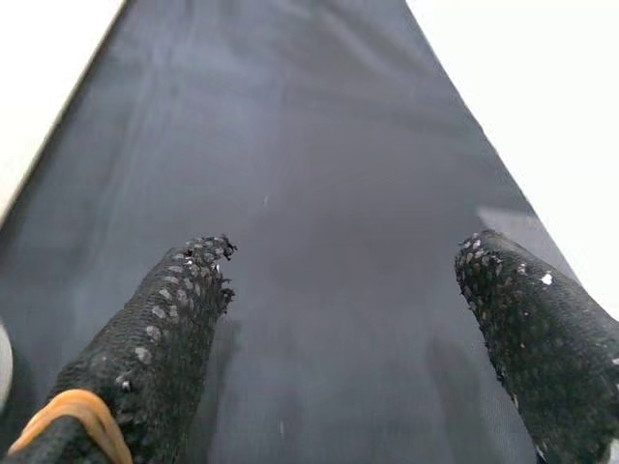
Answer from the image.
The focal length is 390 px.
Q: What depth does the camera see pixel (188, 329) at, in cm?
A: Around 7.4 centimetres
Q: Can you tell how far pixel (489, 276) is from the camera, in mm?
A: Around 84 millimetres
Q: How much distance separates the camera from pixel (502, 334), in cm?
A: Around 8.0 centimetres
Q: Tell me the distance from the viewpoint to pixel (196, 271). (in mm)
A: Around 82 millimetres
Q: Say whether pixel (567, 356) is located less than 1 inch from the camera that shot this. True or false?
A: False
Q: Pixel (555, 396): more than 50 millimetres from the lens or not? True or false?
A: True
